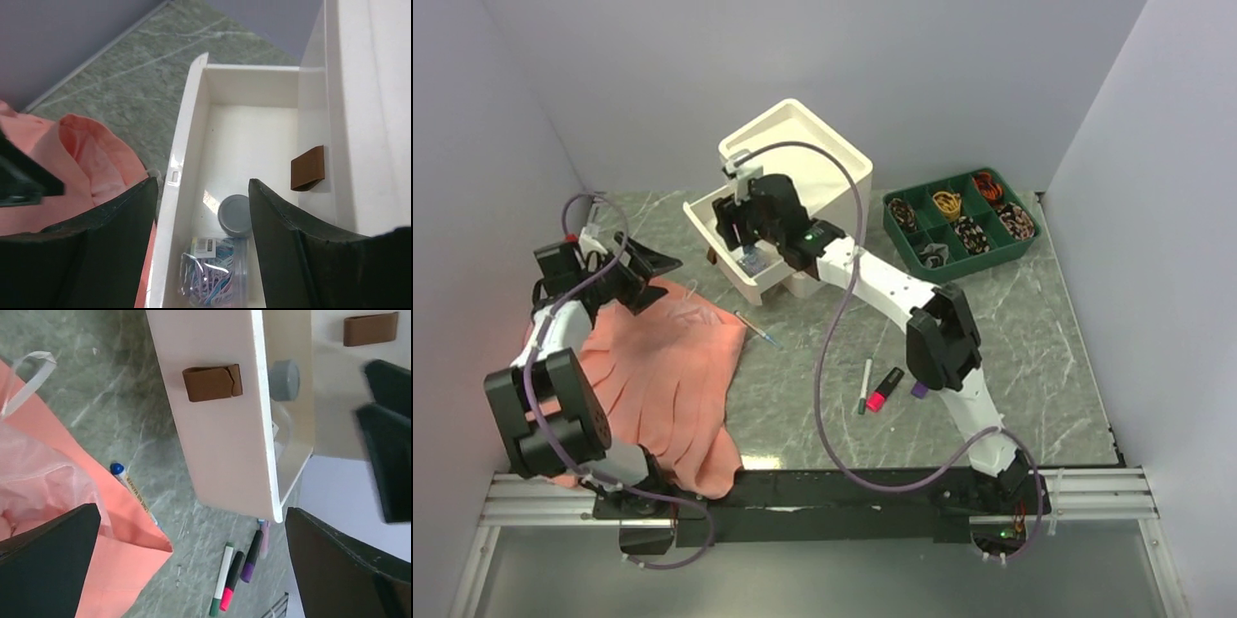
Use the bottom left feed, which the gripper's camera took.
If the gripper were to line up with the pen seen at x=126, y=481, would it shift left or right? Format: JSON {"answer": "left"}
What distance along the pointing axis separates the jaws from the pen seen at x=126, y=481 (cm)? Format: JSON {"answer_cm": 11.1}
